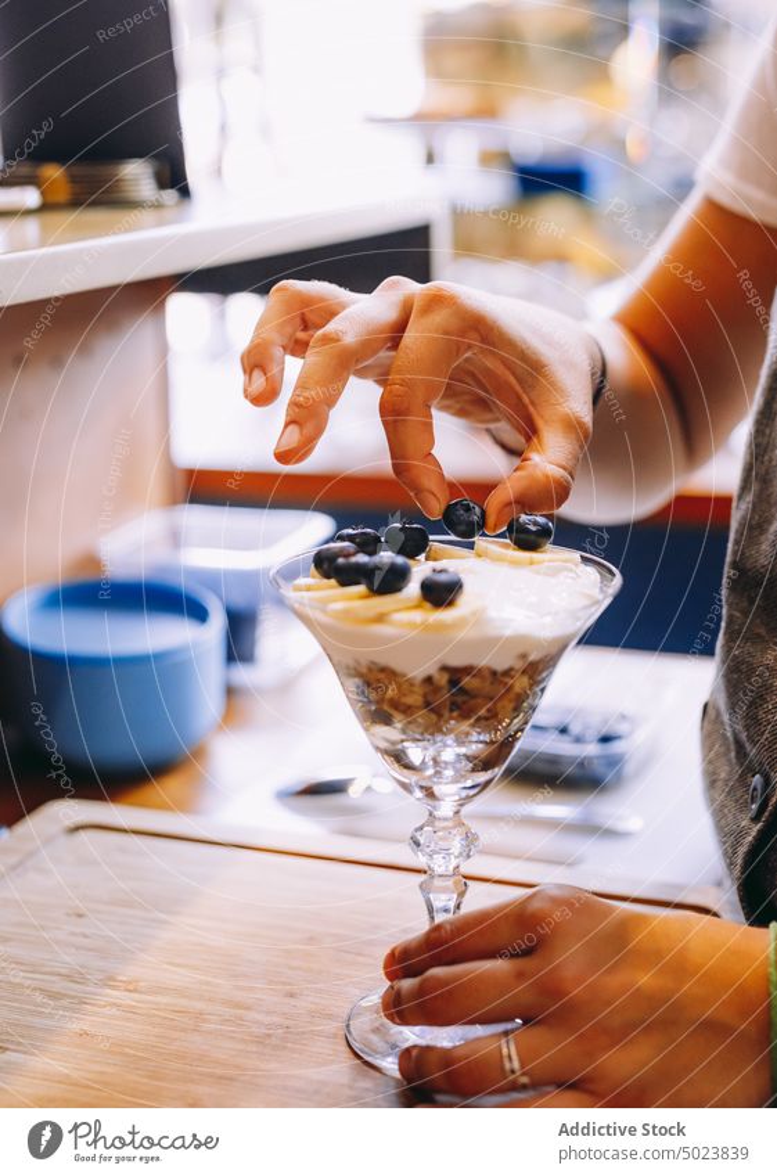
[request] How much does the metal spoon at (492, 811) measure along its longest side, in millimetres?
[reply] close to 160 millimetres
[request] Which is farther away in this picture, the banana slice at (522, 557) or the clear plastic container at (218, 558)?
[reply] The clear plastic container is further.
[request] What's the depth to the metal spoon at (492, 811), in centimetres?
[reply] It's roughly 84.1 centimetres from the lens.
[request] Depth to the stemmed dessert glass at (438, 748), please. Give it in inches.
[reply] About 23.9 inches from the camera.
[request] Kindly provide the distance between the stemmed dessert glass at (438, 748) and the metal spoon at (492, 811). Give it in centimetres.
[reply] 24.1 centimetres or so.
